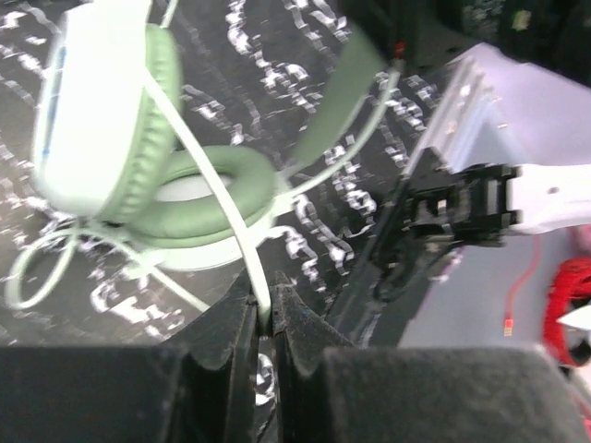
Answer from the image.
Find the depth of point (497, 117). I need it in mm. 694
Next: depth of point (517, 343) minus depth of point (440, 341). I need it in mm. 111
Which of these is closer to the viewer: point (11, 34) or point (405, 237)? point (11, 34)
